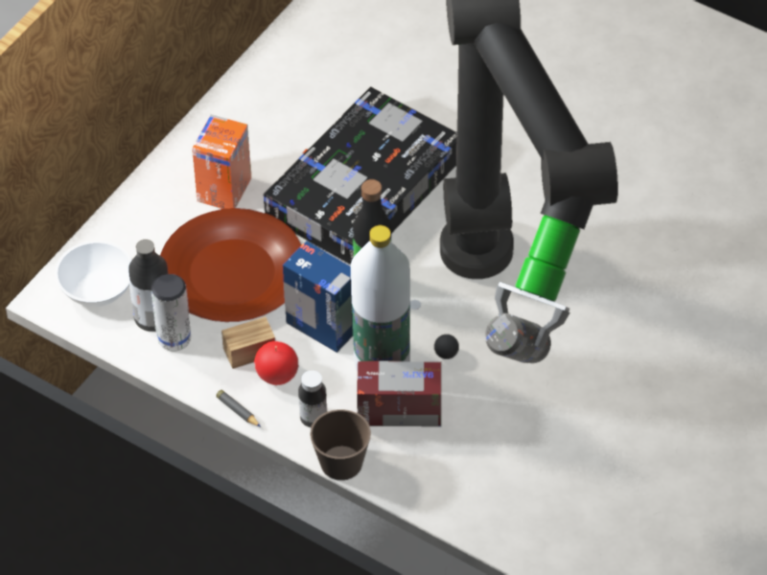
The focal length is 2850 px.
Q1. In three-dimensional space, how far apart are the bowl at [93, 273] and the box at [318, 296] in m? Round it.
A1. About 0.4m

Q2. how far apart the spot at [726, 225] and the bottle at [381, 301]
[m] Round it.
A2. About 0.7m

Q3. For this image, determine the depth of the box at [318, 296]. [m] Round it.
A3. About 4.4m

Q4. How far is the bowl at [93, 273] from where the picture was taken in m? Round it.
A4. About 4.5m

